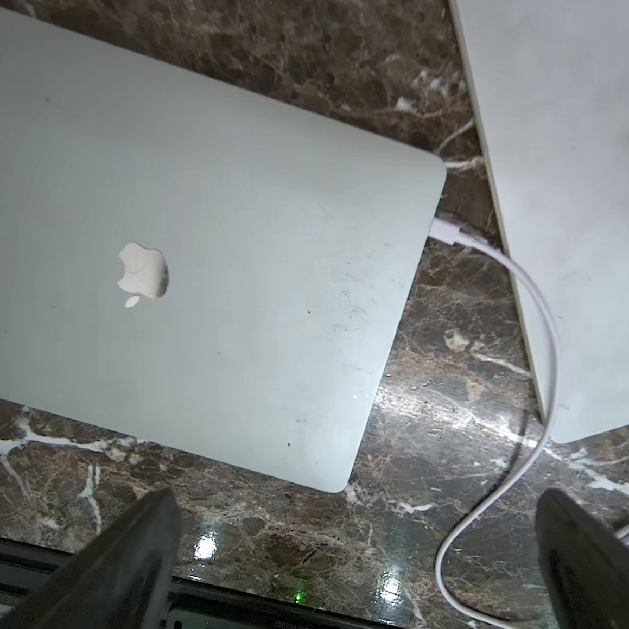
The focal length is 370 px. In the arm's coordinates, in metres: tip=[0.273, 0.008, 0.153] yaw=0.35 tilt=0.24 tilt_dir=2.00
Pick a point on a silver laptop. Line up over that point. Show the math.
Silver laptop: pixel (156, 241)
Where the gripper would land: (356, 339)
Gap right in the picture ≈ -0.115 m
Gap up in the picture ≈ 0.056 m
Picture right, in the arm's axes = (cos(yaw), sin(yaw)) = (cos(0.35), sin(0.35)) = (0.939, 0.343)
Picture up, in the arm's axes = (-sin(yaw), cos(yaw)) = (-0.343, 0.939)
Move = gap right * picture right + gap up * picture up = -0.115 * (0.939, 0.343) + 0.056 * (-0.343, 0.939) = (-0.127, 0.013) m
Goal = tip + move = (0.273, 0.008) + (-0.127, 0.013) = (0.146, 0.021) m
Length of the move = sqrt((-0.127)^2 + 0.013^2) = 0.128 m
Already lined up (within 0.02 m)? 0.128 >= 0.02, so no
